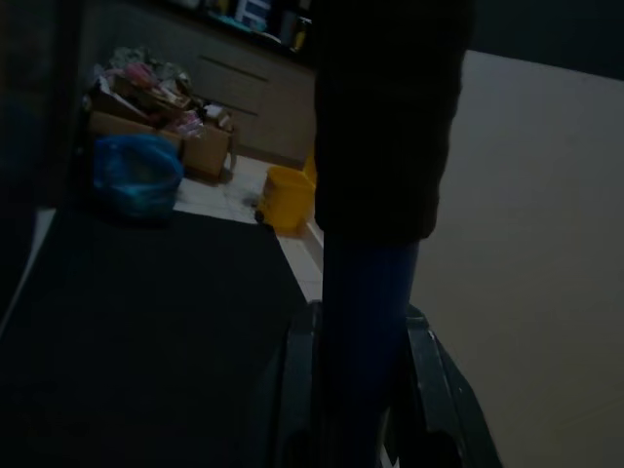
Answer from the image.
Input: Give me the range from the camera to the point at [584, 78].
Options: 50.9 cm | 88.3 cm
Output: 88.3 cm
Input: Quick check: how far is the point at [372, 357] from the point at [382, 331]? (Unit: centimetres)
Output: 0.6 cm
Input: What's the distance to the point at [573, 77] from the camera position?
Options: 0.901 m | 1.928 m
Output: 0.901 m
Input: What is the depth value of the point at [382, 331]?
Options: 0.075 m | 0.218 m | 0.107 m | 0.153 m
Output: 0.075 m
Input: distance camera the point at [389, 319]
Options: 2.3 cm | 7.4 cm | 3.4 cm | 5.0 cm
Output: 7.4 cm
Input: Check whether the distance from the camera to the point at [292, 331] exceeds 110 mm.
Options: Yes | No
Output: No
